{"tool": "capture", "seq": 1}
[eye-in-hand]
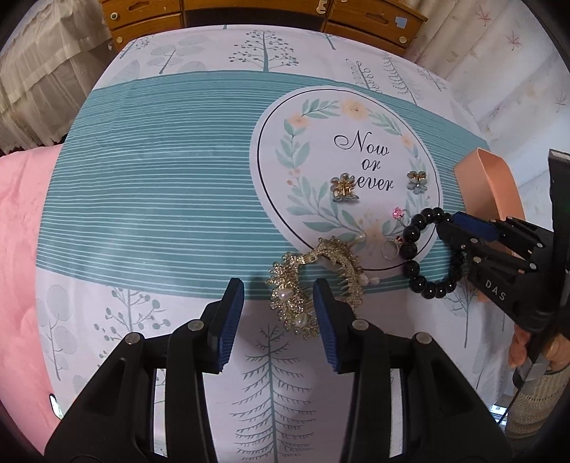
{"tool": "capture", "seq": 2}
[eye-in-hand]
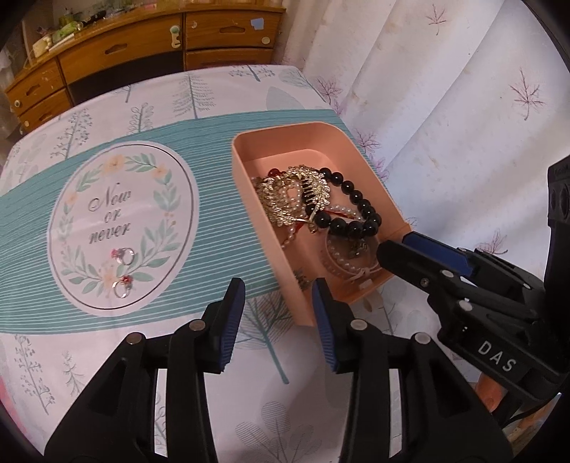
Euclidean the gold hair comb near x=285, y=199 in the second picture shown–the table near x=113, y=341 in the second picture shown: 0.217 m
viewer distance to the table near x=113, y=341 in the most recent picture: 0.133 m
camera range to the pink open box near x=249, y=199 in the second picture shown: 0.188 m
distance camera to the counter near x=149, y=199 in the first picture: 0.149 m
